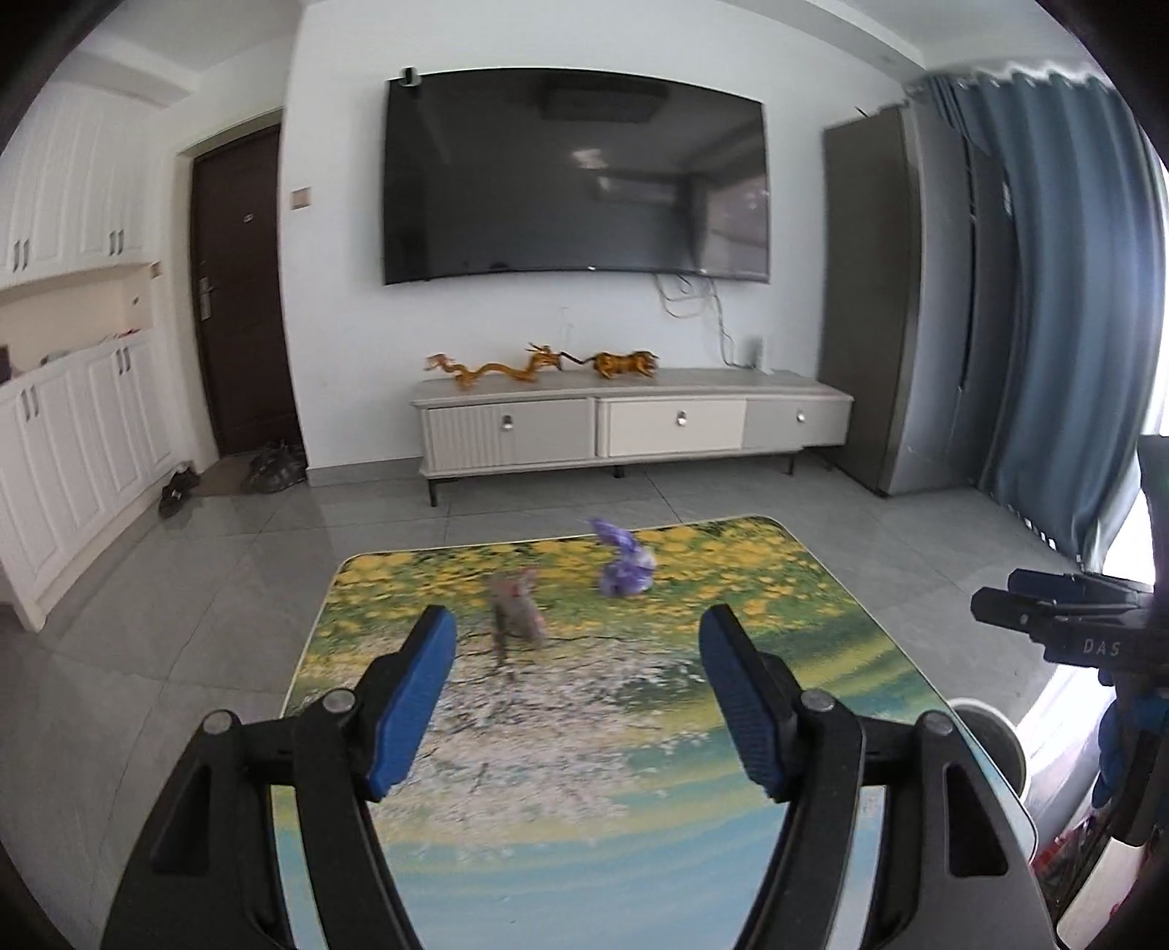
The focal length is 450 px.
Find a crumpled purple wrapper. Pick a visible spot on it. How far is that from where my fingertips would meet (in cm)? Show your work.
Where the fingertips would meet: at (577, 609), depth ≈ 13.1 cm
Crumpled purple wrapper: at (623, 563), depth ≈ 45.3 cm
Ahead = object depth - fingertip depth = 45.3 - 13.1 = 32.2 cm
Right of the fingertips ≈ 4.6 cm
Down from the fingertips ≈ 3.8 cm
Straight-line distance = sqrt(ahead^2 + right^2 + down^2) = sqrt(32.2^2 + 4.6^2 + 3.8^2) = 32.7 cm
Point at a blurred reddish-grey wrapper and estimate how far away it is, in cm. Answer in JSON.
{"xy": [517, 611], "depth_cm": 40.8}
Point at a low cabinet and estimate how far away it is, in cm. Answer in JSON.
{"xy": [629, 424], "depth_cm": 160.0}
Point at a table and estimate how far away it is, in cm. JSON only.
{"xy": [585, 863], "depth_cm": 21.4}
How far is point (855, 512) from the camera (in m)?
1.537
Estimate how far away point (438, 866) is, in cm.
20.5
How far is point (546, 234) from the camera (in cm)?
145.6
